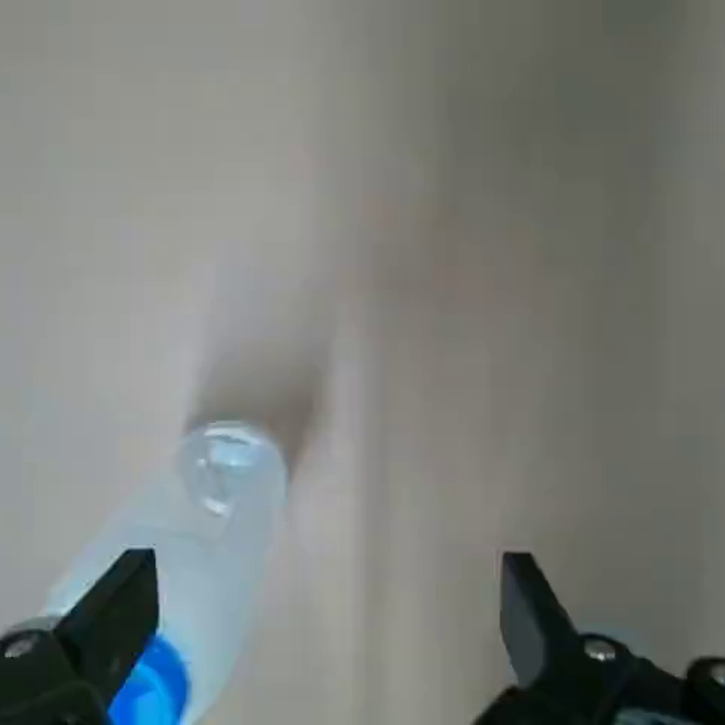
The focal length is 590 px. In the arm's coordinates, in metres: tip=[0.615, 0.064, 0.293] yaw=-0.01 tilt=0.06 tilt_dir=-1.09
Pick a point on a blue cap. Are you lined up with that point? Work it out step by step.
Blue cap: pixel (151, 698)
Going straight down, the gripper lands at: (348, 371)
Error right in the picture ≈ -0.072 m
Error up in the picture ≈ -0.083 m
Picture right, in the arm's axes = (cos(yaw), sin(yaw)) = (cos(-0.01), sin(-0.01)) = (1.000, -0.010)
Picture up, in the arm's axes = (-sin(yaw), cos(yaw)) = (0.010, 1.000)
Move = error right * picture right + error up * picture up = -0.072 * (1.000, -0.010) + (-0.083) * (0.010, 1.000) = (-0.073, -0.082) m
Target = tip + move = (0.615, 0.064) + (-0.073, -0.082) = (0.542, -0.018) m
Distance to move = sqrt((-0.073)^2 + (-0.082)^2) = 0.110 m
Lined up (within 0.02 m)? 0.110 >= 0.02, so no
